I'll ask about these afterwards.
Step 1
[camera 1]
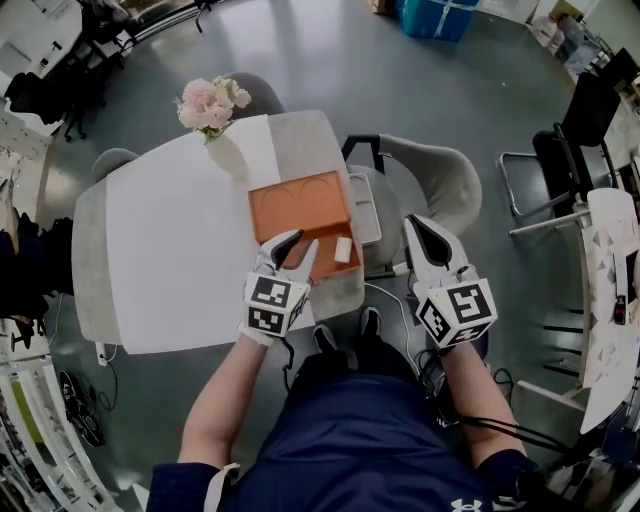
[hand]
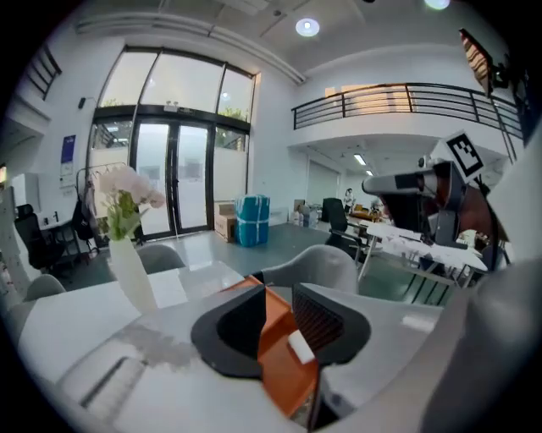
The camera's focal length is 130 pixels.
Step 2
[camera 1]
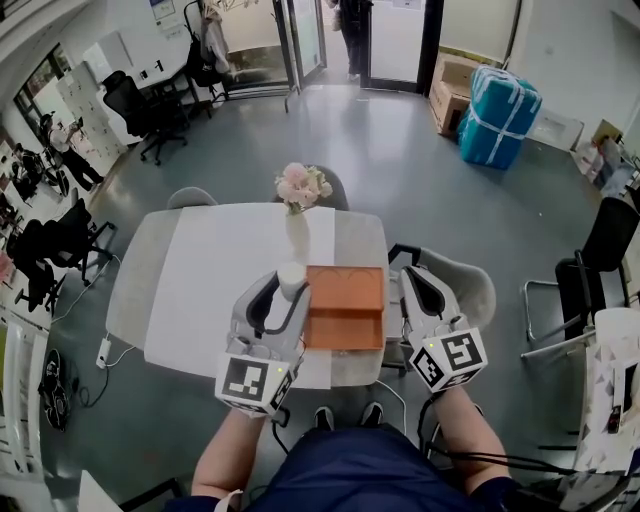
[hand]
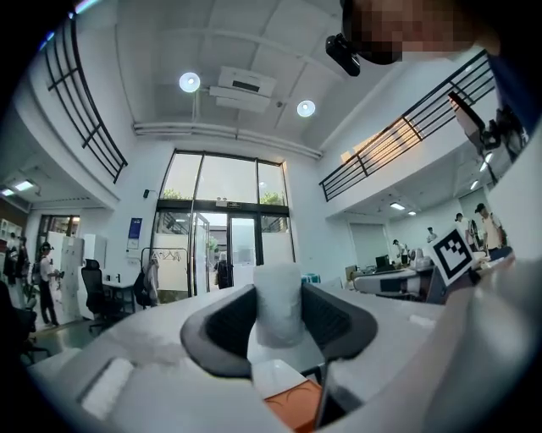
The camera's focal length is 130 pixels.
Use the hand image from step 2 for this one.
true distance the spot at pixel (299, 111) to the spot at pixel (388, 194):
11ft
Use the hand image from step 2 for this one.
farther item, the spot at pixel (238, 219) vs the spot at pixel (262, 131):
the spot at pixel (262, 131)
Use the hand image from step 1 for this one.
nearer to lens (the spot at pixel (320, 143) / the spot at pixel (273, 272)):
the spot at pixel (273, 272)
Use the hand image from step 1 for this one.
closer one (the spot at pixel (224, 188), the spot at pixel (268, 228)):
the spot at pixel (268, 228)
